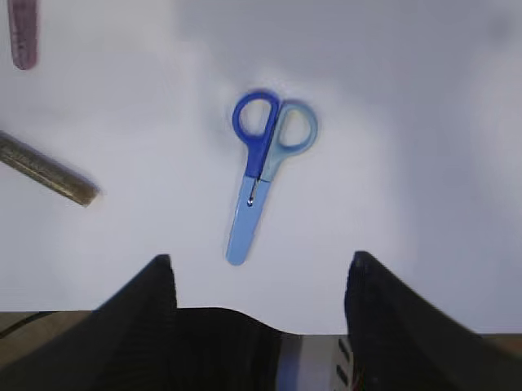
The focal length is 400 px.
sideways alignment to the blue scissors near x=263, y=169: 0.5 centimeters right
tool tip to the blue scissors near x=263, y=169 along axis: 13.5 centimeters
